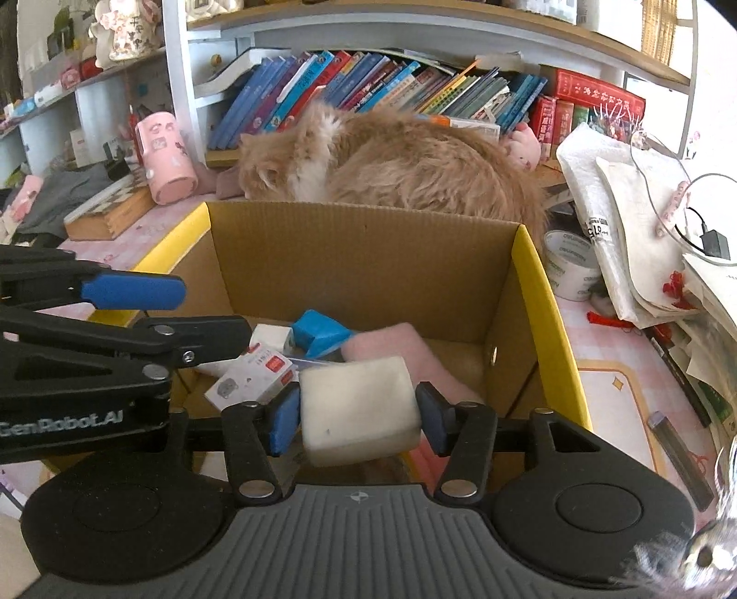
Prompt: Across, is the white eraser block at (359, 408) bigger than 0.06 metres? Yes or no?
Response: No

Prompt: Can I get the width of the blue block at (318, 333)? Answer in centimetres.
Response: 3.9

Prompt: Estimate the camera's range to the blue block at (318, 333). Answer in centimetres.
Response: 25.9

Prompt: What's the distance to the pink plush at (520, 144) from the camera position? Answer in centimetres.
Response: 46.7

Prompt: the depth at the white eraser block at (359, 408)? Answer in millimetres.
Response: 122

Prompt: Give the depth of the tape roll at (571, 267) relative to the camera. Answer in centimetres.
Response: 30.8

